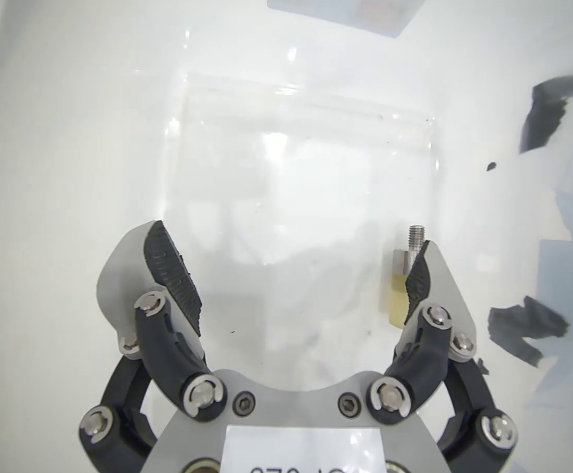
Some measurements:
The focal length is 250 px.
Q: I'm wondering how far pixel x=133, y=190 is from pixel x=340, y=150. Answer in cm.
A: Roughly 20.8 centimetres
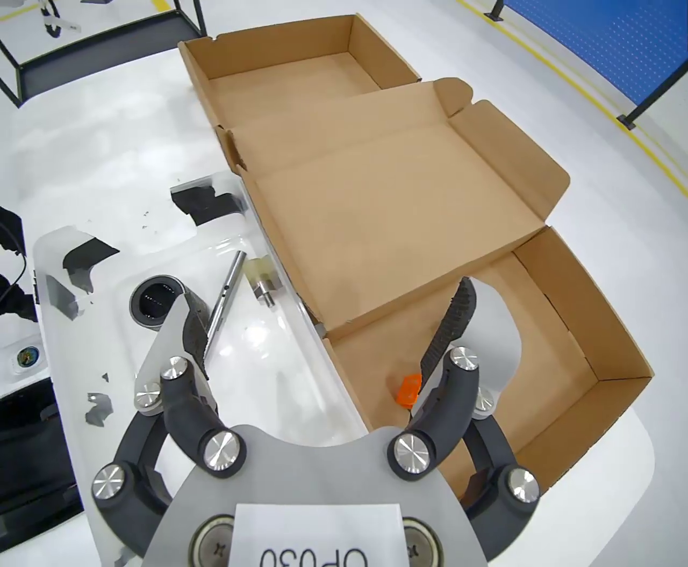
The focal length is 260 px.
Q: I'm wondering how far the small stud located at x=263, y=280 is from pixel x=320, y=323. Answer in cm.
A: Roughly 9.8 centimetres
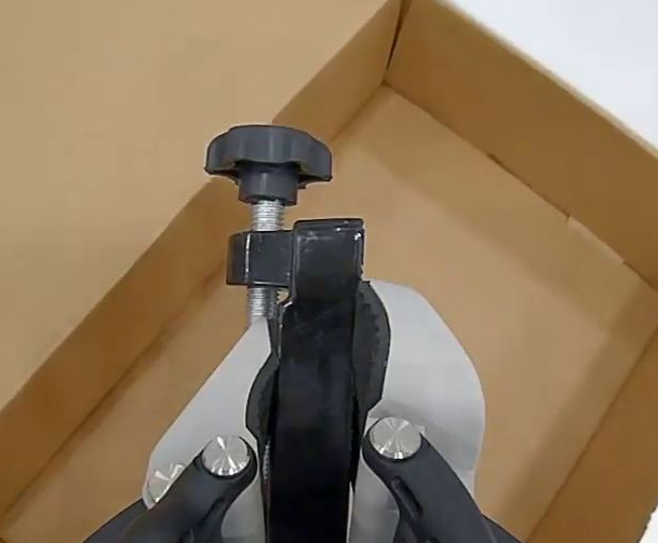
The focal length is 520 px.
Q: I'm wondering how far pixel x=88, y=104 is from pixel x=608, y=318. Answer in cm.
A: Roughly 27.0 centimetres
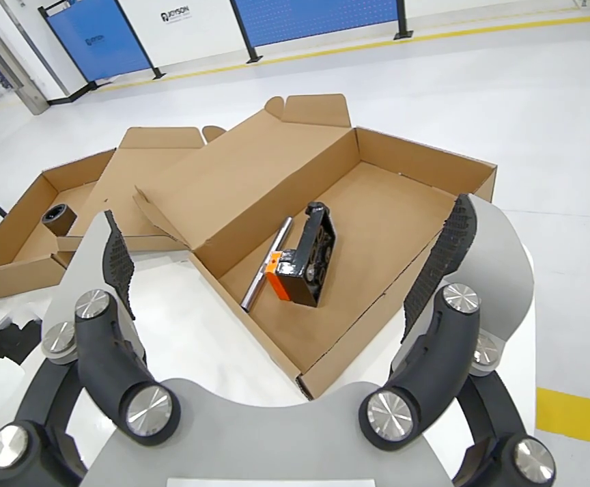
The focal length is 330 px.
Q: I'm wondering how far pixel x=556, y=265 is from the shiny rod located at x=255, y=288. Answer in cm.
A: Roughly 106.6 centimetres
